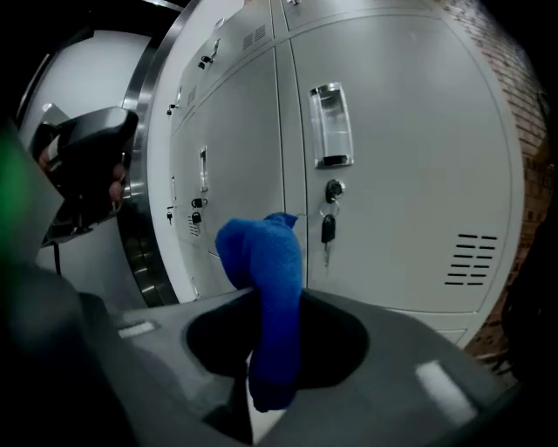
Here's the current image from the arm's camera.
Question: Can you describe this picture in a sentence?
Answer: A wide-angle view shows a gripper holding a blue cloth in front of grey metal lockers with keys hanging from their locks, with a hand holding a dark device at the left and a brick wall at the right.

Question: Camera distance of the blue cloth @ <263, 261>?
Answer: 9.2 cm.

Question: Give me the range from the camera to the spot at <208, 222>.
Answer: 30.5 cm.

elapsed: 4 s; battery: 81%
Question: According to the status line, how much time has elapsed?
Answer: 4 seconds

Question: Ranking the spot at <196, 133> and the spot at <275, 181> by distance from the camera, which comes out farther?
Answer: The spot at <196, 133>.

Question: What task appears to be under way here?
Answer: A gripper seems to be handling a blue cloth in front of lockers, perhaps to wipe them or put it away.

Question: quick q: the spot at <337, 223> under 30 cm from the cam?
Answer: Yes.

